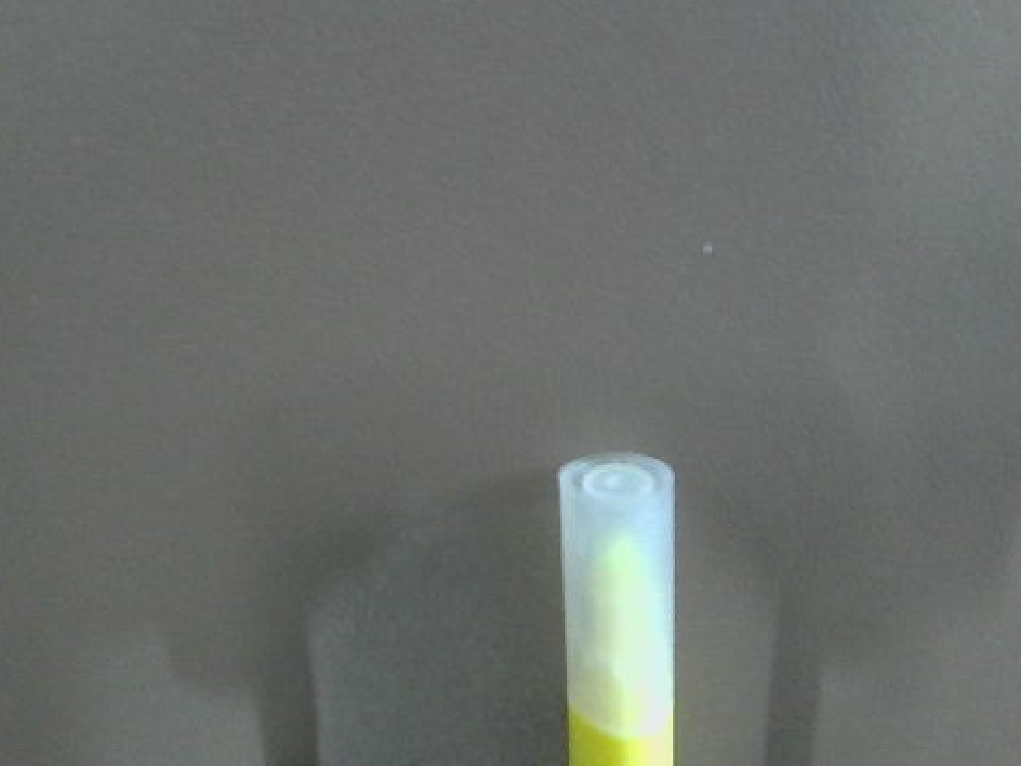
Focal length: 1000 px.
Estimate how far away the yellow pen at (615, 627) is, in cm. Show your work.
True span ≈ 1.5 cm
Edges: (566, 629), (672, 626)
Span in the image = √((672 − 566)² + (629 − 626)²) = 106 px
Depth = focal length × true span / span in the image = 1000 × 1.5 / 106 = 14.2 cm
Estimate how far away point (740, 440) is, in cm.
14.6
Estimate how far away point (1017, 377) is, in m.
0.146
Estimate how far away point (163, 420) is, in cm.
14.0
